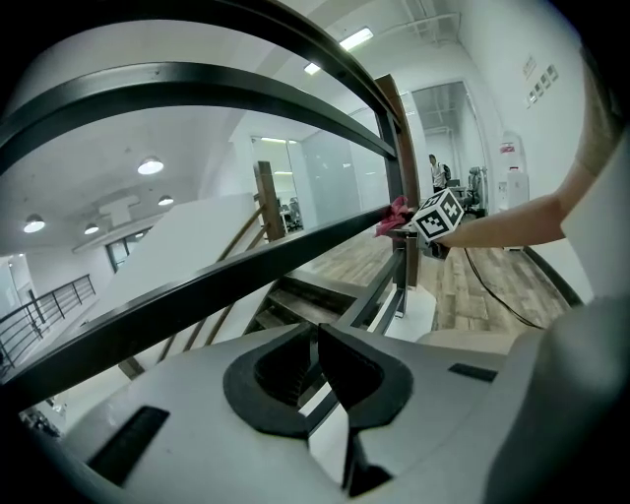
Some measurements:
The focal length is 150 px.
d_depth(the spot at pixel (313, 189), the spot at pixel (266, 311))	2.0 m
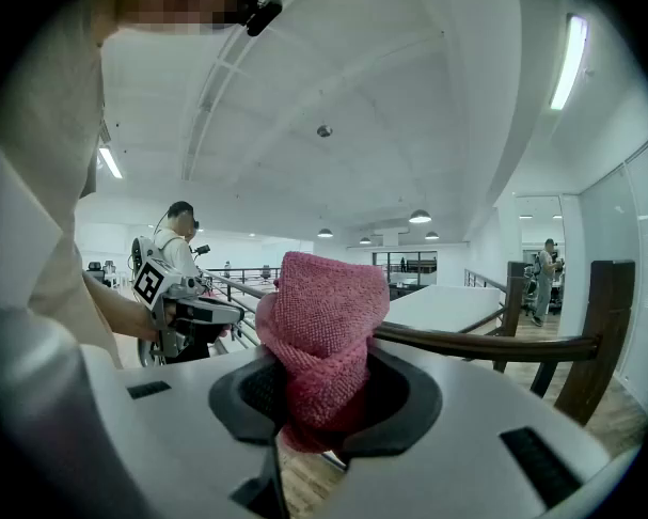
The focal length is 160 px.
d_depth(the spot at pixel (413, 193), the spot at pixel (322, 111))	2.5 m
